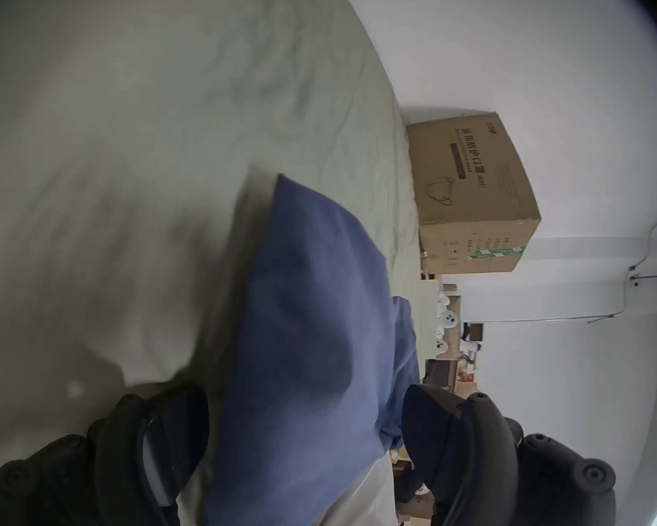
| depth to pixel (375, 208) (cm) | 28.9 |
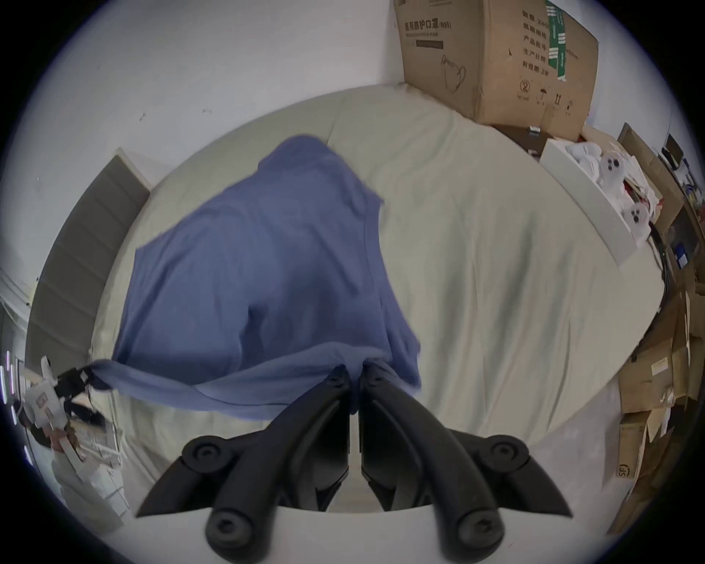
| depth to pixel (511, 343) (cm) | 17.5 |
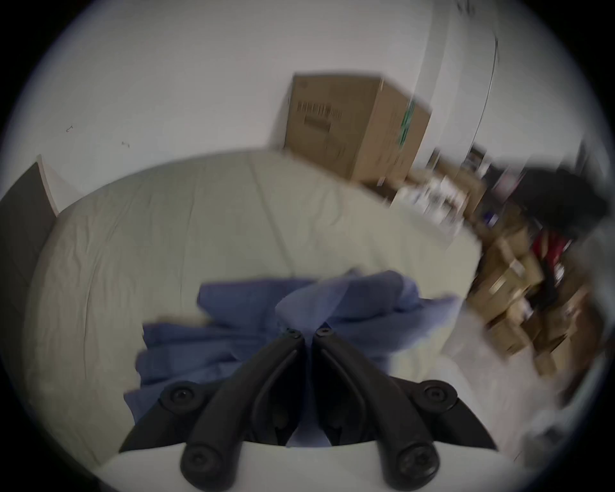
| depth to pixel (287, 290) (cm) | 30.6 |
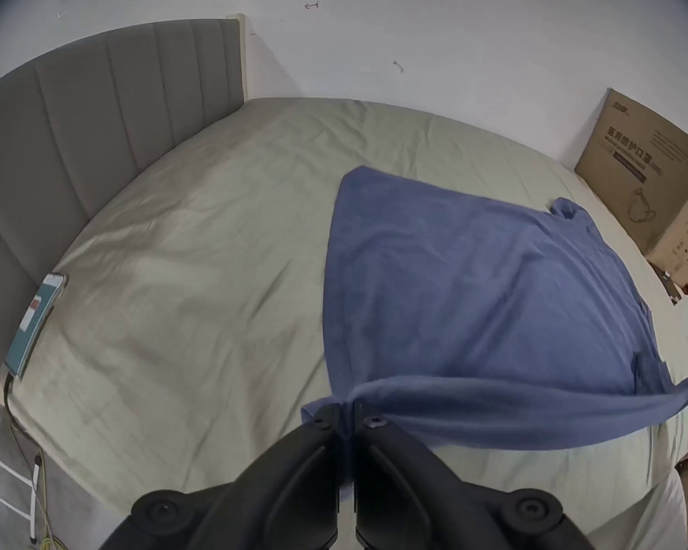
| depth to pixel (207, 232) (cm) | 30.3 |
